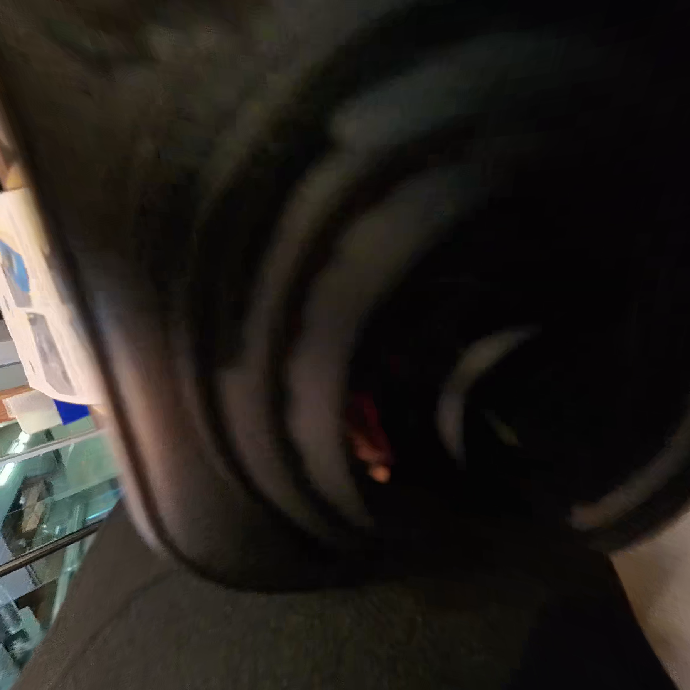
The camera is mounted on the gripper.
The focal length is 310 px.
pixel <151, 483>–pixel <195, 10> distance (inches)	2
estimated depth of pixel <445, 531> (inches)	2
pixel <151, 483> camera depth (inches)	2
